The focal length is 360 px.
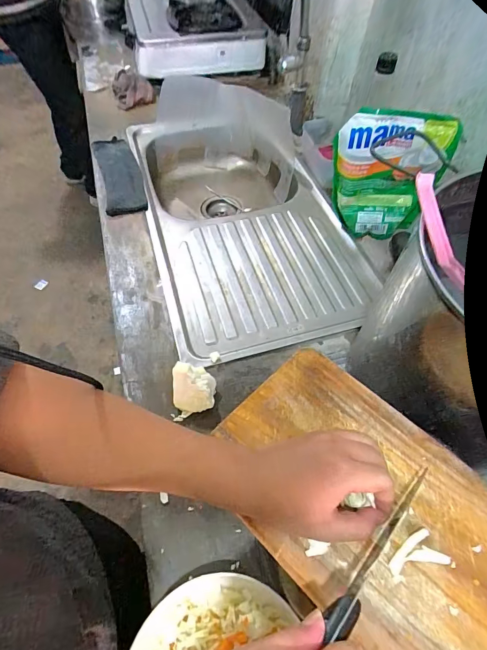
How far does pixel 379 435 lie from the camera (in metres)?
0.359

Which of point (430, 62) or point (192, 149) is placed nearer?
point (430, 62)

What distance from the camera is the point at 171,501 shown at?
46.3 cm

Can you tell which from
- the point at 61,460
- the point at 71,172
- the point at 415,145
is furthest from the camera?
the point at 71,172

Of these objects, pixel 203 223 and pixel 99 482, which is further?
pixel 203 223

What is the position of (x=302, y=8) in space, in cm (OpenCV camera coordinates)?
(13.8, -73.5, 84.4)

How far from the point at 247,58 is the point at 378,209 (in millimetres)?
774

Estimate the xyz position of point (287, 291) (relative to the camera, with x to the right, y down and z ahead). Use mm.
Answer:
(83, -63, 684)

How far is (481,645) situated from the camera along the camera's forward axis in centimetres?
27.0

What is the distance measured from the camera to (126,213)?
0.785 m

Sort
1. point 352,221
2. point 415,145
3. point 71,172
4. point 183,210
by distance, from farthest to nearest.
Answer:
1. point 71,172
2. point 183,210
3. point 352,221
4. point 415,145

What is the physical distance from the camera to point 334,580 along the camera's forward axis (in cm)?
29.3

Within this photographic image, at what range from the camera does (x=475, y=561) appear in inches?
11.79

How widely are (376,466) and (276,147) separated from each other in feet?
3.029

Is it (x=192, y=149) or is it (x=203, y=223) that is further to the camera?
(x=192, y=149)

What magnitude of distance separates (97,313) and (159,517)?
4.621 feet

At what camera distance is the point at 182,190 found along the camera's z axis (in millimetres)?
1026

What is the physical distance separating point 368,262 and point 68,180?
2.036 m

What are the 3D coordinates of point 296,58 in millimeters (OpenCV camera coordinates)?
(108, -545, 744)

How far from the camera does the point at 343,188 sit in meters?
0.695

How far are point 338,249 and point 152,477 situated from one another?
1.944 ft

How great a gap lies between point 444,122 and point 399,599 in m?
0.638

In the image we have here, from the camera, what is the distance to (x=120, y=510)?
458mm
